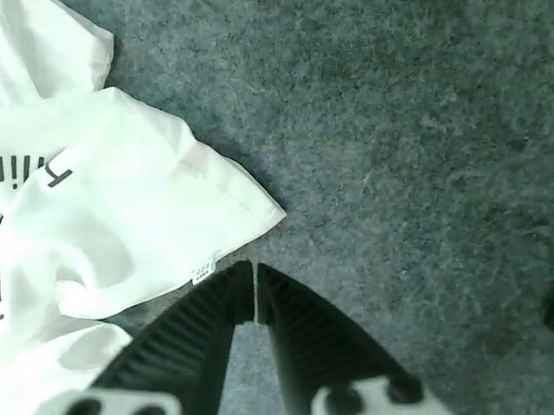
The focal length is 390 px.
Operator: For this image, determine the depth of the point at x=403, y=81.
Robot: 16.7 centimetres.
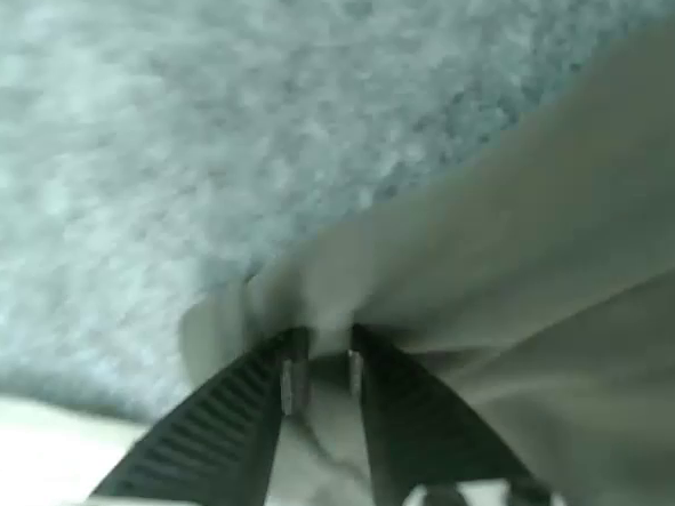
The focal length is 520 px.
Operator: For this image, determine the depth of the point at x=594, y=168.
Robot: 10.7 centimetres.
